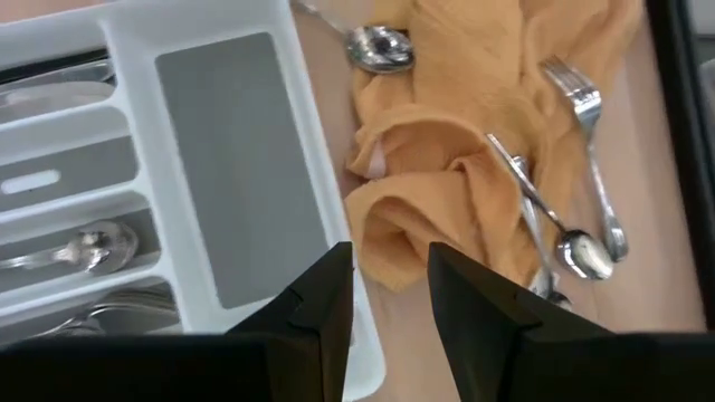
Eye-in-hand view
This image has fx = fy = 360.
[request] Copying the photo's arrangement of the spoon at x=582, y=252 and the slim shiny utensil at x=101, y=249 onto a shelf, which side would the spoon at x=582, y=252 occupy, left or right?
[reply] right
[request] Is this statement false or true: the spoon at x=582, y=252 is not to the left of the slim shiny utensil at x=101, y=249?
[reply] true
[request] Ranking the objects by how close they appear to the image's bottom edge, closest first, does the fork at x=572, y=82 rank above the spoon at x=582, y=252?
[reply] no
